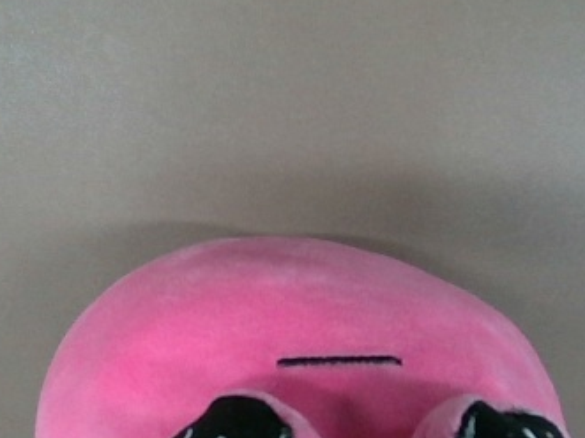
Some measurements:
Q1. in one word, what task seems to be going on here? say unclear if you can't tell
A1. unclear

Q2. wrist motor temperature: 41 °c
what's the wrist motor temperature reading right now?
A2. the wrist motor is at 41 °c.

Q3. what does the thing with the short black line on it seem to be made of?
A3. it looks like soft, fuzzy fabric.

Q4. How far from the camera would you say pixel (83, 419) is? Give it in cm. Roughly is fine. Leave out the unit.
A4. 20

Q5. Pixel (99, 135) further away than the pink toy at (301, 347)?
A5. yes

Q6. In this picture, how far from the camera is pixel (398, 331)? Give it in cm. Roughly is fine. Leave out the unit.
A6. 19

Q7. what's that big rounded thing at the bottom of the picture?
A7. it's a pink stuffed toy with some black details.

